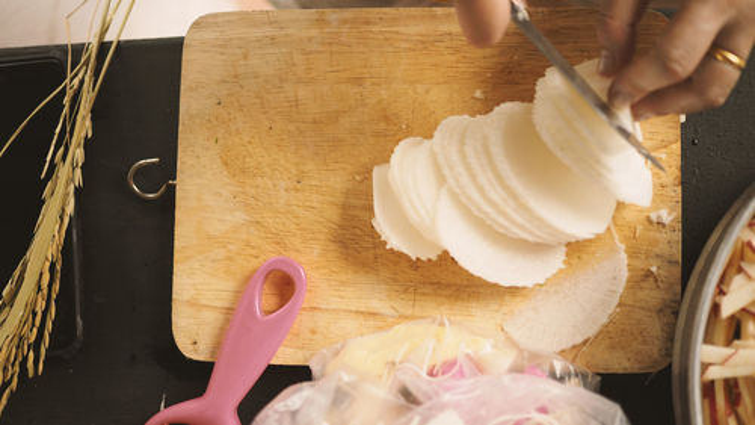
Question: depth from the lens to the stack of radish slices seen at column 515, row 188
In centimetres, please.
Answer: Roughly 47.2 centimetres from the viewpoint.

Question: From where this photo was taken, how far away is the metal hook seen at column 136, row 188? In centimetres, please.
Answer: The camera is 54.9 centimetres from the metal hook seen at column 136, row 188.

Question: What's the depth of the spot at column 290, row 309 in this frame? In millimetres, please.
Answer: Approximately 512 millimetres.

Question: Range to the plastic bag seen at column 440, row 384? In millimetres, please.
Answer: The depth is 492 millimetres.

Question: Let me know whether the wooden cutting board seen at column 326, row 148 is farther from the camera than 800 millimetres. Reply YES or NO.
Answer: NO

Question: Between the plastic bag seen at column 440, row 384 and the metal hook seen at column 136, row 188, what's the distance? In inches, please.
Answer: approx 8.8 inches

